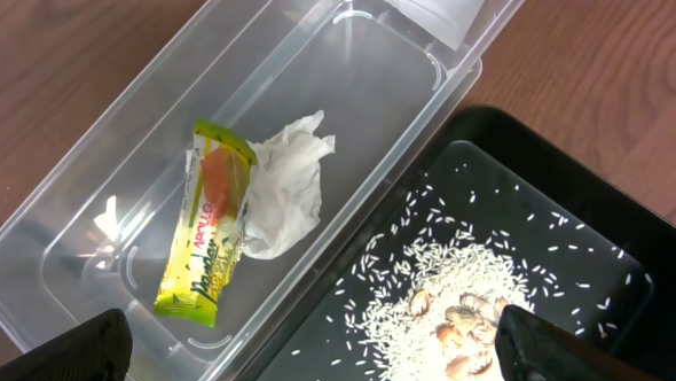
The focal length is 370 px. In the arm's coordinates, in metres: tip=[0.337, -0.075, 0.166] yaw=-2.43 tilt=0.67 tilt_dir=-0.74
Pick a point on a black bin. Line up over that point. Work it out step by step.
Black bin: pixel (584, 253)
Where the gripper would land: (330, 311)
Gap right in the image ~ 0.178 m
Gap up in the image ~ 0.042 m
Image right, in the arm's axes = (cos(yaw), sin(yaw)) = (cos(-2.43), sin(-2.43)) = (-0.757, -0.653)
Image up, in the arm's axes = (-sin(yaw), cos(yaw)) = (0.653, -0.757)
Move = gap right * image right + gap up * image up = 0.178 * (-0.757, -0.653) + 0.042 * (0.653, -0.757) = (-0.107, -0.148) m
Goal = tip + move = (0.337, -0.075) + (-0.107, -0.148) = (0.230, -0.223) m
Distance to move = sqrt((-0.107)**2 + (-0.148)**2) = 0.183 m
Already lined up (within 0.02 m)? 0.183 >= 0.02, so no
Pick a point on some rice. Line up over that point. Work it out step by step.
Rice: pixel (446, 310)
Where the gripper would land: (330, 311)
Gap right in the image ~ 0.080 m
Gap up in the image ~ 0.001 m
Image right, in the arm's axes = (cos(yaw), sin(yaw)) = (cos(-2.43), sin(-2.43)) = (-0.757, -0.653)
Image up, in the arm's axes = (-sin(yaw), cos(yaw)) = (0.653, -0.757)
Move = gap right * image right + gap up * image up = 0.080 * (-0.757, -0.653) + 0.001 * (0.653, -0.757) = (-0.060, -0.053) m
Goal = tip + move = (0.337, -0.075) + (-0.060, -0.053) = (0.277, -0.128) m
Distance to move = sqrt((-0.060)**2 + (-0.053)**2) = 0.080 m
Already lined up (within 0.02 m)? 0.080 >= 0.02, so no
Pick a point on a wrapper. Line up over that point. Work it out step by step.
Wrapper: pixel (215, 234)
Where the gripper would land: (330, 311)
Gap right in the image ~ -0.072 m
Gap up in the image ~ 0.049 m
Image right, in the arm's axes = (cos(yaw), sin(yaw)) = (cos(-2.43), sin(-2.43)) = (-0.757, -0.653)
Image up, in the arm's axes = (-sin(yaw), cos(yaw)) = (0.653, -0.757)
Move = gap right * image right + gap up * image up = -0.072 * (-0.757, -0.653) + 0.049 * (0.653, -0.757) = (0.087, 0.010) m
Goal = tip + move = (0.337, -0.075) + (0.087, 0.010) = (0.424, -0.065) m
Distance to move = sqrt(0.087**2 + 0.010**2) = 0.088 m
Already lined up (within 0.02 m)? 0.088 >= 0.02, so no
